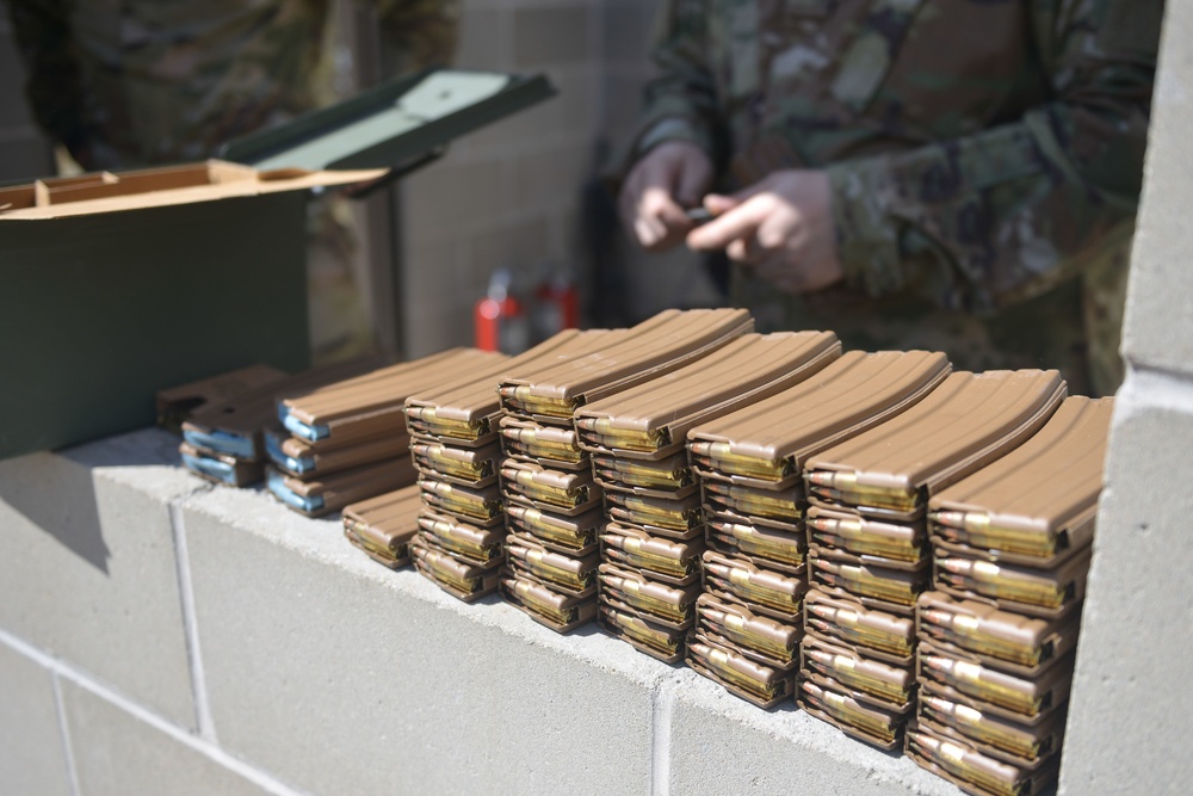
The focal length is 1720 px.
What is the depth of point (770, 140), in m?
1.459
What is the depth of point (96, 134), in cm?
172.5
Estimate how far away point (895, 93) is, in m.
1.413
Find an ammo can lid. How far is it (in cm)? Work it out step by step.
Location: (393, 122)
Edges: (223, 158), (550, 84)
Apparent size = √((550 - 223)² + (158 - 84)²) = 335 px
Physical size ≈ 25.0 cm
Distance from the camera = focal length × physical size / apparent size = 1720 × 25.0 / 335 = 128.4 cm
